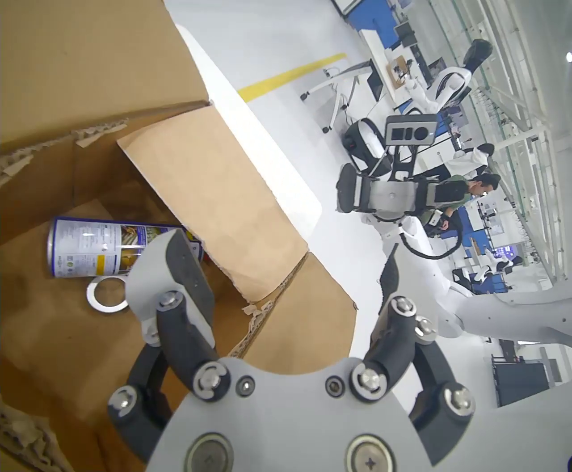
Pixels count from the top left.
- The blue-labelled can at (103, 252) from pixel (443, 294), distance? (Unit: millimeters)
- 586 millimeters.
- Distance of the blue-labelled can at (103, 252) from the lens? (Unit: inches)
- 8.6 inches.
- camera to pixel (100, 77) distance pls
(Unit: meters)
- 0.165 meters.
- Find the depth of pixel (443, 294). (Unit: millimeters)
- 449 millimeters.
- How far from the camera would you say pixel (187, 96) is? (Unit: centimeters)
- 22.8 centimeters.
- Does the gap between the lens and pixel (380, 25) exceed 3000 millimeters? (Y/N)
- Y.
